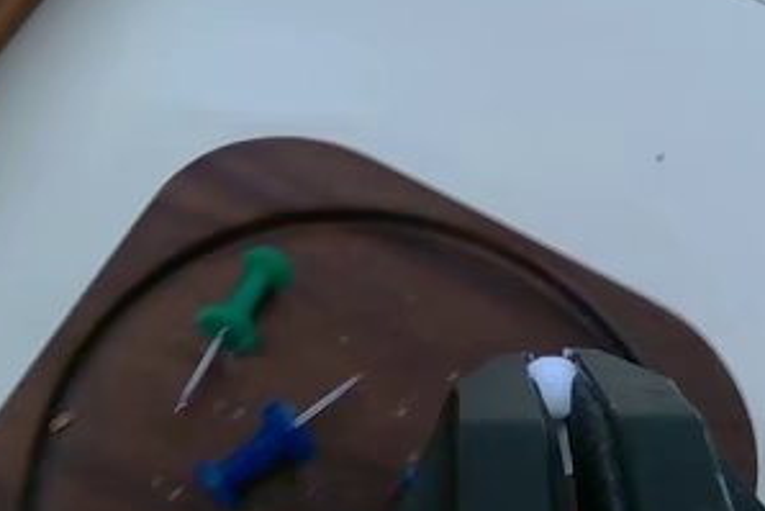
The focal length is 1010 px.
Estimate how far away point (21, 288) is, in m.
0.133
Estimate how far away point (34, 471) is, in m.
0.113
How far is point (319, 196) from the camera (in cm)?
14.1
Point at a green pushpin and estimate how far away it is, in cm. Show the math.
Pixel: (268, 270)
Edge pixels: (183, 388), (286, 257)
Span in pixels = √((286 − 183)² + (388 − 257)²) = 167 px
Actual span ≈ 2.2 cm
Depth = focal length × actual span / span in pixels = 1010 × 2.2 / 167 = 13.3 cm
